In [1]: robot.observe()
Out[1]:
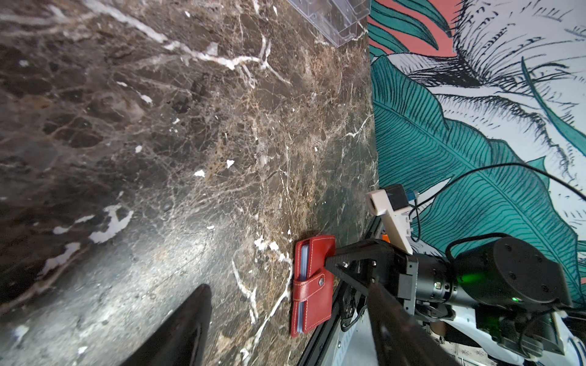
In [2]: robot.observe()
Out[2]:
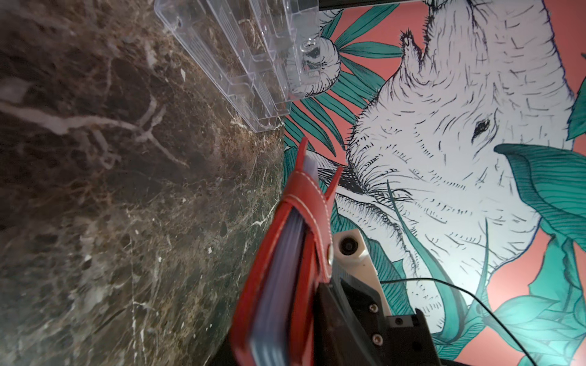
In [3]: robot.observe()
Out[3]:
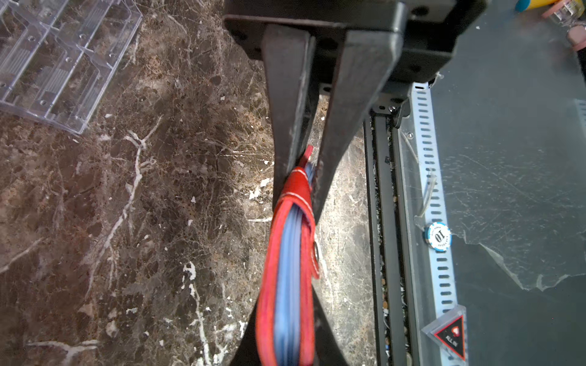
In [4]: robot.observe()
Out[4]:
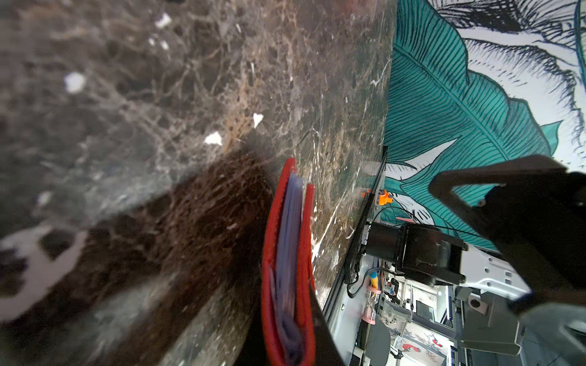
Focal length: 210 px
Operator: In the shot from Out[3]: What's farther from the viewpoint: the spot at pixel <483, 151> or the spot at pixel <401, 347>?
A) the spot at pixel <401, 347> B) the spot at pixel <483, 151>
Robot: B
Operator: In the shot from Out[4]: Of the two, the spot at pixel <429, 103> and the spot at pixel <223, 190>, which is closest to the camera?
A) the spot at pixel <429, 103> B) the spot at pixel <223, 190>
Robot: B
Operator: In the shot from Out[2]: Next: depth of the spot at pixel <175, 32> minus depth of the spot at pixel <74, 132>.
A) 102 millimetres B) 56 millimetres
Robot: B
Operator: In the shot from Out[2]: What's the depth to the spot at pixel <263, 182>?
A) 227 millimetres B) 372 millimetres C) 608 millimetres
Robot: B
